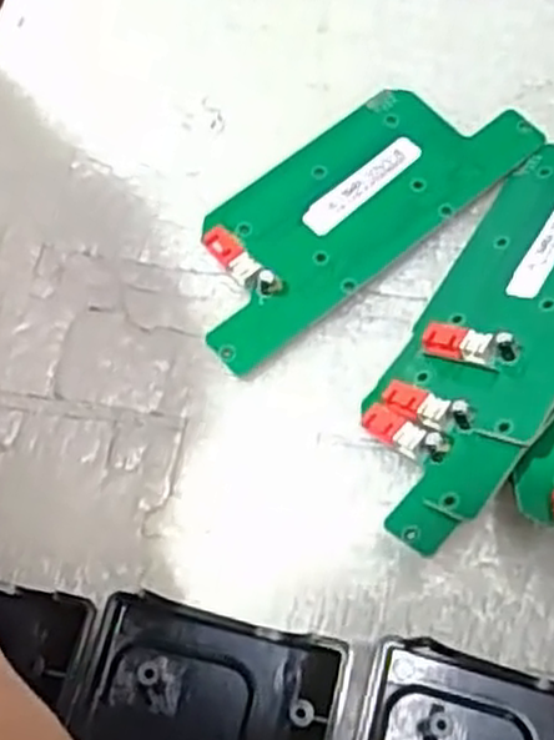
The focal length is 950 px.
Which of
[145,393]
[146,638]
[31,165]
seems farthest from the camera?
[31,165]

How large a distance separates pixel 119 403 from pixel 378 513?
0.087 m

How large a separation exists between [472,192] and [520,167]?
0.065 feet

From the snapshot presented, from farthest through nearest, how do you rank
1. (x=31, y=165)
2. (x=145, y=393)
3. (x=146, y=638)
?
1. (x=31, y=165)
2. (x=145, y=393)
3. (x=146, y=638)

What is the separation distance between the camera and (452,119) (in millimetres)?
333

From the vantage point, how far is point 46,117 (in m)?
0.338

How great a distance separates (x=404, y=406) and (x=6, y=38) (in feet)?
0.686

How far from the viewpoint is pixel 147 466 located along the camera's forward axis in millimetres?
293

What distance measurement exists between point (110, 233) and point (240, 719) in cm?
15.8

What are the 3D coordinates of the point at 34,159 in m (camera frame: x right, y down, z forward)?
(-0.085, -0.074, 0.333)

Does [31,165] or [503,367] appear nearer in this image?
[503,367]

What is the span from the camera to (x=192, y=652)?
268 millimetres

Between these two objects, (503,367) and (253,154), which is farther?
(253,154)

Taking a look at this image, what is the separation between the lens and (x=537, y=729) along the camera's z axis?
257 millimetres

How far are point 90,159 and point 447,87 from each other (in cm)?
13.0

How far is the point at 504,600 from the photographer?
0.274 meters

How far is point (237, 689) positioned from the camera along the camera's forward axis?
26.5cm

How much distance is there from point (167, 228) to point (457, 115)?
0.362 feet

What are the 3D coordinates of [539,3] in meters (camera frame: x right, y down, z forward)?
(0.102, -0.143, 0.362)

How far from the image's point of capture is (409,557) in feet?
0.911

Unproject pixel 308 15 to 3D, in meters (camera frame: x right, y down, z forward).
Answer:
(0.012, -0.134, 0.352)

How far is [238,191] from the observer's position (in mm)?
327
